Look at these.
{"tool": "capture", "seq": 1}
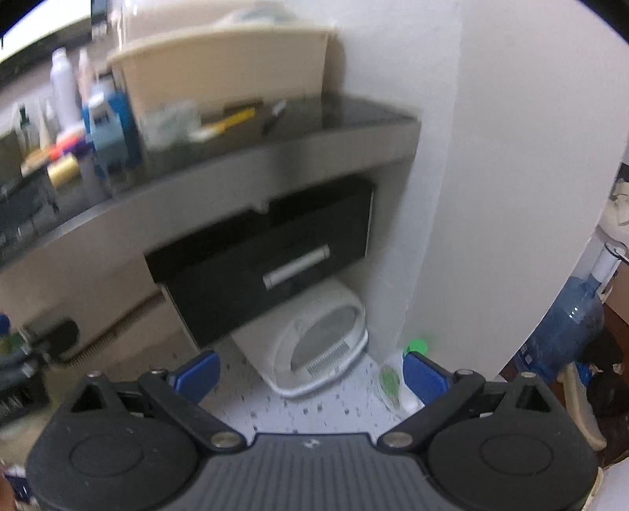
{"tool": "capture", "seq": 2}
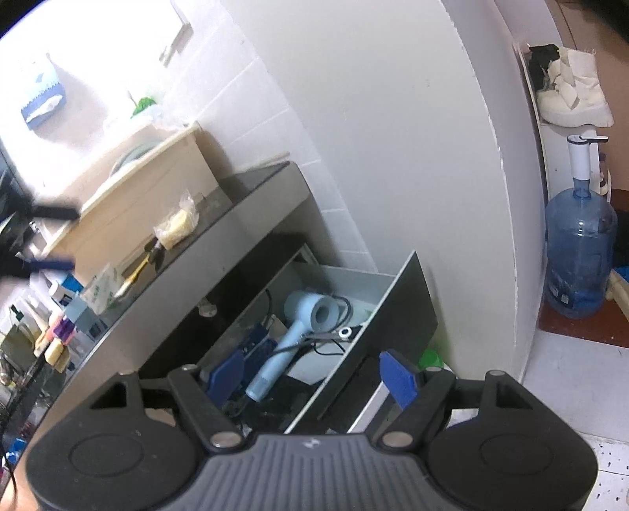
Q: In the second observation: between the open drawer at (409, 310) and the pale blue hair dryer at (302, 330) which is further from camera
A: pale blue hair dryer
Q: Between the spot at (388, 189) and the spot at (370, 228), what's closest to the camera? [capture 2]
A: spot at (388, 189)
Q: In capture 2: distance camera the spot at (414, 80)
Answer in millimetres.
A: 249
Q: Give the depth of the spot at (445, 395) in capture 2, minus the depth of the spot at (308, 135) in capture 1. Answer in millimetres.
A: -243
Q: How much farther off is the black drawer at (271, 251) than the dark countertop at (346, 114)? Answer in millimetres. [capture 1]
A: 101
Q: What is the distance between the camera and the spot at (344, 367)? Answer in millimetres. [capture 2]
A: 351
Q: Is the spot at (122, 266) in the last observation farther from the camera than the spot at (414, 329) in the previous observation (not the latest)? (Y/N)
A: N
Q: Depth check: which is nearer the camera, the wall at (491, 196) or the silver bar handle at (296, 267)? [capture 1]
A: wall
